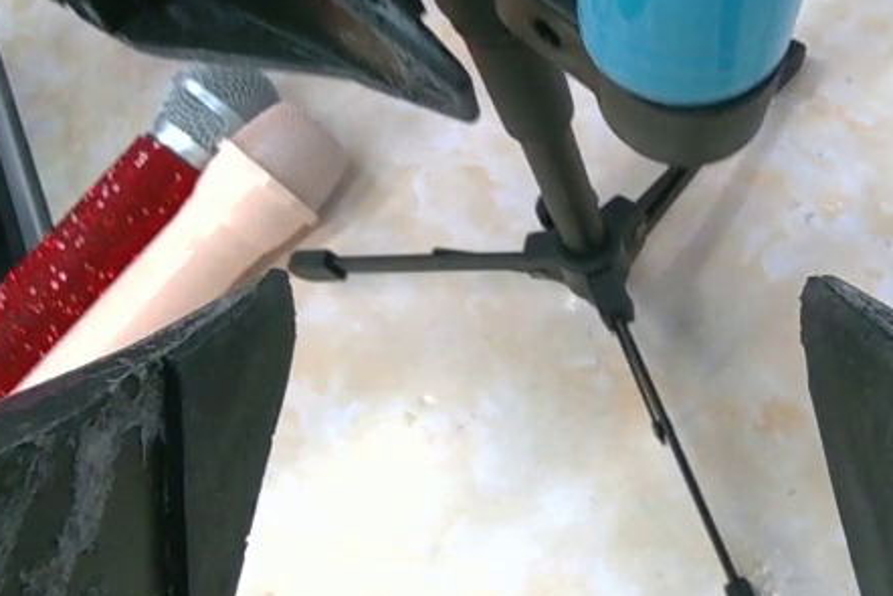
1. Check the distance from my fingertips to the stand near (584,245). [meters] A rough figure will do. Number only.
0.11
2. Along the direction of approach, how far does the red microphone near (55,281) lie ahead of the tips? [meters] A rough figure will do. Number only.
0.11
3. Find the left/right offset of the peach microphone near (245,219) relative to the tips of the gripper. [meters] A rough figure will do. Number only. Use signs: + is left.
0.12
